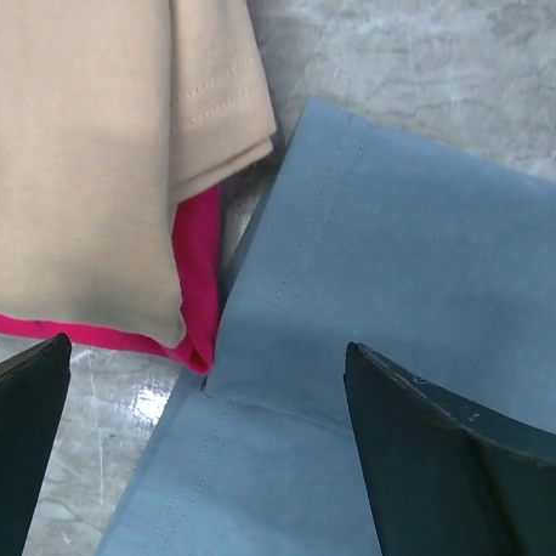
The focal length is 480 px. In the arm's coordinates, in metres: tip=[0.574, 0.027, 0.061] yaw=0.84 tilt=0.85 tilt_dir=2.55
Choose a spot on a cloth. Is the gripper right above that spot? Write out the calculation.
Cloth: at (398, 243)
Where the gripper would land: (215, 344)
Error right in the picture ~ 0.064 m
Error up in the picture ~ 0.036 m
Picture right, in the arm's axes = (cos(yaw), sin(yaw)) = (cos(0.84), sin(0.84)) = (0.667, 0.745)
Picture up, in the arm's axes = (-sin(yaw), cos(yaw)) = (-0.745, 0.667)
Move = error right * picture right + error up * picture up = 0.064 * (0.667, 0.745) + 0.036 * (-0.745, 0.667) = (0.016, 0.072) m
Goal = tip + move = (0.574, 0.027) + (0.016, 0.072) = (0.590, 0.099) m
Distance to move = sqrt(0.016**2 + 0.072**2) = 0.074 m
Lined up (within 0.02 m)? 0.074 >= 0.02, so no
